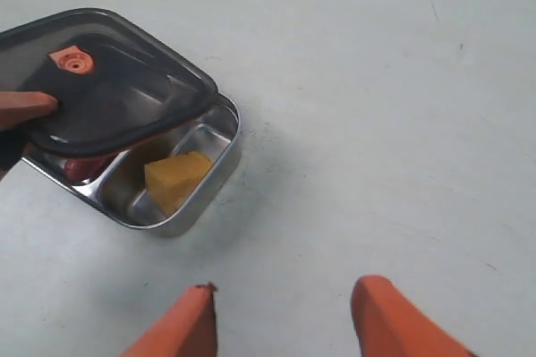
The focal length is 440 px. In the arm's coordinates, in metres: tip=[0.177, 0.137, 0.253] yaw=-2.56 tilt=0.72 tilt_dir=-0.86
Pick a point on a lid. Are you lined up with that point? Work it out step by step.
Lid: pixel (108, 86)
Where the gripper would land if it went straight down: (313, 351)
Error right in the picture ≈ -0.133 m
Error up in the picture ≈ 0.164 m
Picture right, in the arm's axes = (cos(yaw), sin(yaw)) = (cos(-2.56), sin(-2.56)) = (-0.836, -0.549)
Picture up, in the arm's axes = (-sin(yaw), cos(yaw)) = (0.549, -0.836)
Move = error right · picture right + error up · picture up = -0.133 · (-0.836, -0.549) + 0.164 · (0.549, -0.836) = (0.201, -0.064) m
New position = tip + move = (0.177, 0.137) + (0.201, -0.064) = (0.378, 0.073) m
Distance to move = √(0.201² + (-0.064)²) = 0.211 m
Lined up (within 0.02 m)? 0.211 ≥ 0.02, so no
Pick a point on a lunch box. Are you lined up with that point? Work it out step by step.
Lunch box: pixel (210, 174)
Where the gripper would land if it went straight down: (313, 351)
Error right in the picture ≈ -0.086 m
Error up in the picture ≈ 0.140 m
Picture right, in the arm's axes = (cos(yaw), sin(yaw)) = (cos(-2.56), sin(-2.56)) = (-0.836, -0.549)
Picture up, in the arm's axes = (-sin(yaw), cos(yaw)) = (0.549, -0.836)
Move = error right · picture right + error up · picture up = -0.086 · (-0.836, -0.549) + 0.140 · (0.549, -0.836) = (0.149, -0.070) m
New position = tip + move = (0.177, 0.137) + (0.149, -0.070) = (0.326, 0.067) m
Distance to move = √(0.149² + (-0.070)²) = 0.165 m
Lined up (within 0.02 m)? 0.165 ≥ 0.02, so no
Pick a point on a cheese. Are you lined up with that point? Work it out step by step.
Cheese: pixel (175, 176)
Where the gripper would land if it went straight down: (313, 351)
Error right in the picture ≈ -0.124 m
Error up in the picture ≈ 0.150 m
Picture right, in the arm's axes = (cos(yaw), sin(yaw)) = (cos(-2.56), sin(-2.56)) = (-0.836, -0.549)
Picture up, in the arm's axes = (-sin(yaw), cos(yaw)) = (0.549, -0.836)
Move = error right · picture right + error up · picture up = -0.124 · (-0.836, -0.549) + 0.150 · (0.549, -0.836) = (0.186, -0.057) m
New position = tip + move = (0.177, 0.137) + (0.186, -0.057) = (0.363, 0.080) m
Distance to move = √(0.186² + (-0.057)²) = 0.195 m
Lined up (within 0.02 m)? 0.195 ≥ 0.02, so no
